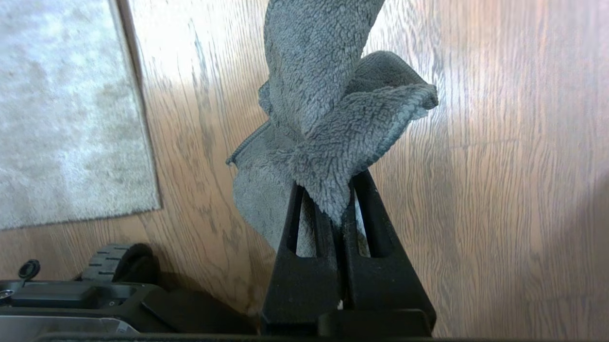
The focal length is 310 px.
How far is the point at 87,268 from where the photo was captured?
1.538 ft

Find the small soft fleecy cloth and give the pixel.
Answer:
(328,117)

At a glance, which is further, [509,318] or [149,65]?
[509,318]

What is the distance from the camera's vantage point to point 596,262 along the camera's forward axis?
58.8 centimetres

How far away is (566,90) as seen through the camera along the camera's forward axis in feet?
1.777

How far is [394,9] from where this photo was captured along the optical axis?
0.519 meters

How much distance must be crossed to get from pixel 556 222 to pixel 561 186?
0.069 m

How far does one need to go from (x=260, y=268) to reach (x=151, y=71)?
1.331ft

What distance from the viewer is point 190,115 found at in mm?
546

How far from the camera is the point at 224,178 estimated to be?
0.563 meters

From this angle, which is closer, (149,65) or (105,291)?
(105,291)

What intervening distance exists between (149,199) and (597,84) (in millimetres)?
820

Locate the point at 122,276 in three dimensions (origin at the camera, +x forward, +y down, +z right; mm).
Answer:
(479, 164, -284)

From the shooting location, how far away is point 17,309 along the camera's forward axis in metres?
0.357

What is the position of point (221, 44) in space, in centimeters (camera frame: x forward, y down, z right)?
(52.7, -21.7, -14.3)

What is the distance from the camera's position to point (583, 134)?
55.3 cm

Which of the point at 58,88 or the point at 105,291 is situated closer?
the point at 105,291

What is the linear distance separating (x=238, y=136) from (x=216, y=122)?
4.5 cm
